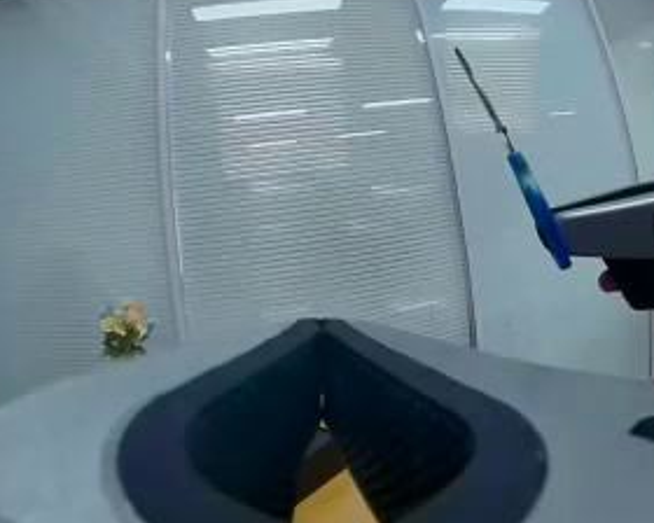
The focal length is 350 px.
Q1. Camera distance of the spot at (627, 101)? (Unit: millimeters) Just the number.
A1. 1385

Q2. Which sits closer to the camera, the spot at (117, 335) or the spot at (379, 307), in this frame?
A2. spot at (117, 335)

Q3. Which of the two, the spot at (596, 190) or the spot at (61, 307), is further from the camera?
A3. spot at (596, 190)

Q4. From the camera, how far is the spot at (279, 89)? (Unit: millimeters) Just the number.
A4. 1164

